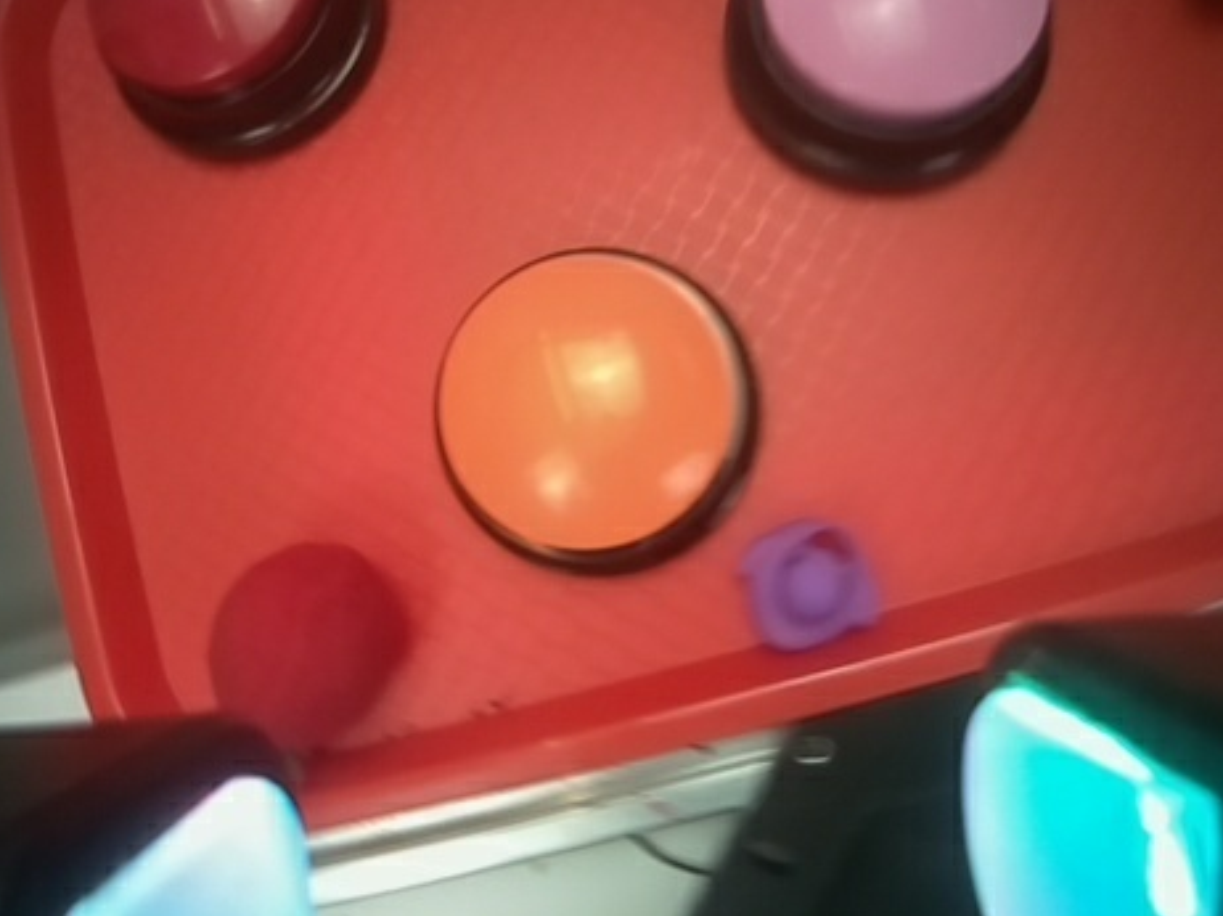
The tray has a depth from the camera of 229 millimeters.
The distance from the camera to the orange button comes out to 212 millimeters.
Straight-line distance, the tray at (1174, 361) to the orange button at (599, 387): 155 millimeters.
